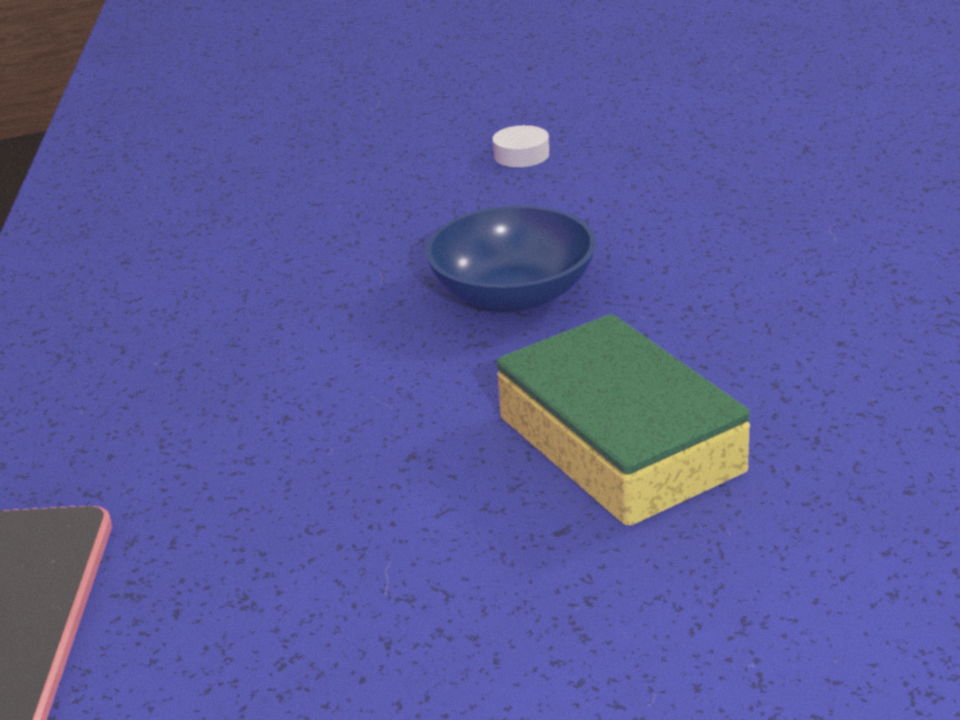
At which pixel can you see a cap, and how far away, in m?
(521, 146), 0.910 m

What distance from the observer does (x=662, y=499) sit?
2.018 feet

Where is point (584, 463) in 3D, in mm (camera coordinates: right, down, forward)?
(45, 44, 625)

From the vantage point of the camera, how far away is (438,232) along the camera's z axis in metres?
0.79

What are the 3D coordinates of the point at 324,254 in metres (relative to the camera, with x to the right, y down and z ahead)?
(-0.089, -0.060, 0.836)

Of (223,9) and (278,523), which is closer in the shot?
(278,523)

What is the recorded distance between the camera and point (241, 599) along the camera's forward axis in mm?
593

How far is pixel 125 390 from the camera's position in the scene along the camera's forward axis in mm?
730

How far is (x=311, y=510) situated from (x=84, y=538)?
0.10m

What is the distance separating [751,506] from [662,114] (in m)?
0.41

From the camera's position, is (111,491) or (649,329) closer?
(111,491)

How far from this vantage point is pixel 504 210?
2.647 ft

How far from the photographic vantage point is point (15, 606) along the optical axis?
58.7 cm

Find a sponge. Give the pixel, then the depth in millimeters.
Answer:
[623, 417], 623 millimeters

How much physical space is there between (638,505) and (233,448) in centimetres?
19.6

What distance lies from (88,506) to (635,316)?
290 mm

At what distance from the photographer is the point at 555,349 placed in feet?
2.20

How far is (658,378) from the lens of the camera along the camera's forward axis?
2.119ft
